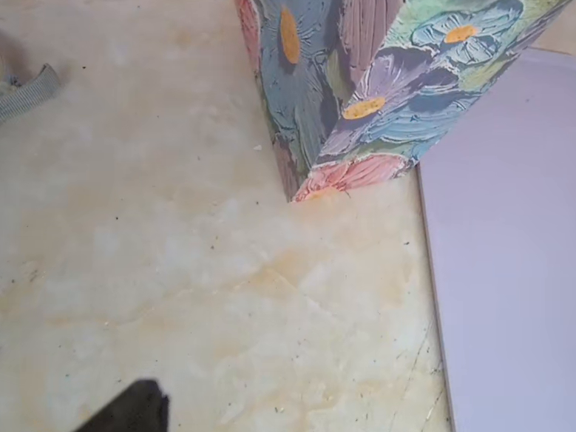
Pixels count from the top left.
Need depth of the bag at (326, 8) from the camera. 265 millimetres
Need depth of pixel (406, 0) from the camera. 193 millimetres
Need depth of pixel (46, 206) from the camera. 390 millimetres
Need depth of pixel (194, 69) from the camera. 439 millimetres
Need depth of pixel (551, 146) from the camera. 484 millimetres
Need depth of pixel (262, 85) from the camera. 422 millimetres
